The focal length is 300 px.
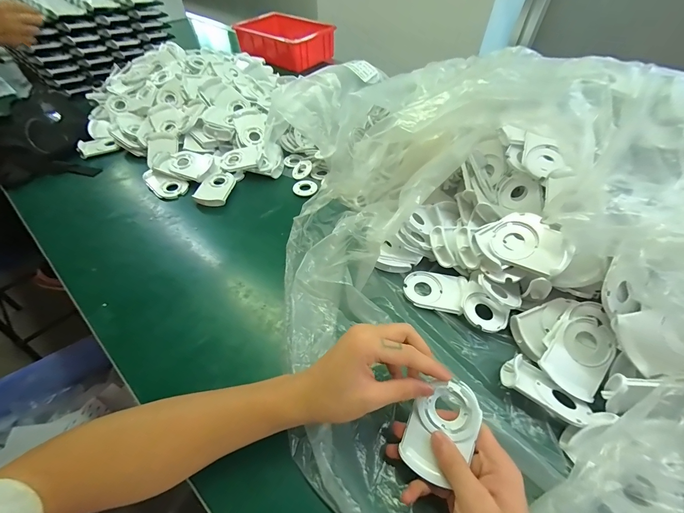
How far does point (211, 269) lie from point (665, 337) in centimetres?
52.4

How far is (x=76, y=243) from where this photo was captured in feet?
1.535

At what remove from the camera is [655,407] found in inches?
10.21

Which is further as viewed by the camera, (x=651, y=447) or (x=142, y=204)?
(x=142, y=204)

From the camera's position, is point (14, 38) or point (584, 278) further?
point (14, 38)

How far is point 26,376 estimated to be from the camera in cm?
92.4

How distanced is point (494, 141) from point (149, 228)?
56.8 cm

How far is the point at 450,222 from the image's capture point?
44.9cm

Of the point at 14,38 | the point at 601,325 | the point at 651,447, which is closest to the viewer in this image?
the point at 651,447

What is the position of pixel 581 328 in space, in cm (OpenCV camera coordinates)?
(26.4, 7.9, 32.9)

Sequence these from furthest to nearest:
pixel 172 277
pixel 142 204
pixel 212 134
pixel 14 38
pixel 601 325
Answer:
pixel 14 38, pixel 212 134, pixel 142 204, pixel 172 277, pixel 601 325

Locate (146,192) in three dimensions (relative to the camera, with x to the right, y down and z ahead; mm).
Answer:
(-365, -119, 558)

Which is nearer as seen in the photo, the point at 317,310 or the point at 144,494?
the point at 144,494

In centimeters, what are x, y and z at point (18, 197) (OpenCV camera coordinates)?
(-56.6, -10.4, 52.4)

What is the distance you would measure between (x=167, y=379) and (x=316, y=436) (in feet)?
0.610

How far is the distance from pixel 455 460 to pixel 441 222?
0.304 meters

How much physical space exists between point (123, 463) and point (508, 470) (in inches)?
11.87

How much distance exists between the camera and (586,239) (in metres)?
0.323

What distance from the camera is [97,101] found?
2.415 ft

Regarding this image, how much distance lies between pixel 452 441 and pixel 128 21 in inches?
48.36

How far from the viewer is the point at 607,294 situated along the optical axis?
0.303 meters

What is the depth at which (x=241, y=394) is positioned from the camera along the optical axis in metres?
0.274

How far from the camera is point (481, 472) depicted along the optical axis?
23.9 centimetres
